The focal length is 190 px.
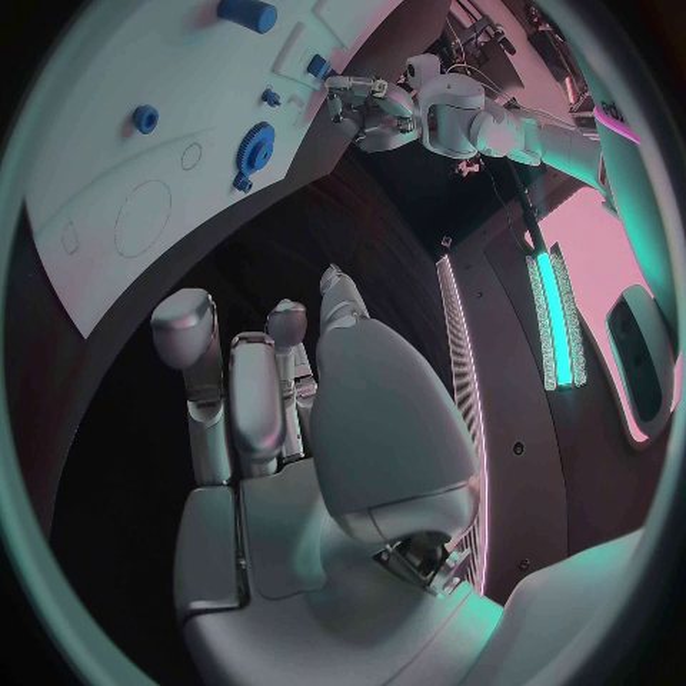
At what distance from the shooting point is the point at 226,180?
18.8 centimetres

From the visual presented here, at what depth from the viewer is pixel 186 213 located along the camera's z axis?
159 millimetres

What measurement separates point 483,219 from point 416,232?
0.95 metres

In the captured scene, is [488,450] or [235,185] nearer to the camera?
[235,185]

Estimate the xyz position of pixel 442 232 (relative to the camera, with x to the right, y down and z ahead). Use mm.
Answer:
(1349, -1143, 2116)

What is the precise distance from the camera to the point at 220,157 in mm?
150

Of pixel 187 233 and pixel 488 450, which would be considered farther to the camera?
pixel 488 450

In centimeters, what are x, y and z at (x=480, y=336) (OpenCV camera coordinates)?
(123.5, -4.4, 139.1)

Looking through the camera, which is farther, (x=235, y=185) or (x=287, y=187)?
(x=287, y=187)

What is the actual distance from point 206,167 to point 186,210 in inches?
1.76

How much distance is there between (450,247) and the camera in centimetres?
218.1

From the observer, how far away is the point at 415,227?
86.35 inches

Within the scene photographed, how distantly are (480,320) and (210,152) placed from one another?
193.0 centimetres

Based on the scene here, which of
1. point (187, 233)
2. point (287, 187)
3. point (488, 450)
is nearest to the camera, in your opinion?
point (187, 233)

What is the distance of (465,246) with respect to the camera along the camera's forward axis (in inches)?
78.77

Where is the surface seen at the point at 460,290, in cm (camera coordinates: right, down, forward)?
(132.2, -44.8, 179.2)

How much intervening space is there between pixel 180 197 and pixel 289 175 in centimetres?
31.9

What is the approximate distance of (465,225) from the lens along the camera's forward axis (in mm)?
1996

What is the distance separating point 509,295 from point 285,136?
1905 mm

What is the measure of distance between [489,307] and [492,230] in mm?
968

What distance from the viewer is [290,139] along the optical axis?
0.820ft

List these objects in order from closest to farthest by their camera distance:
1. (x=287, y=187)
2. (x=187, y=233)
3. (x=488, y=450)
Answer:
(x=187, y=233)
(x=287, y=187)
(x=488, y=450)

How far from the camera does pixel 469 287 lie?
1709mm
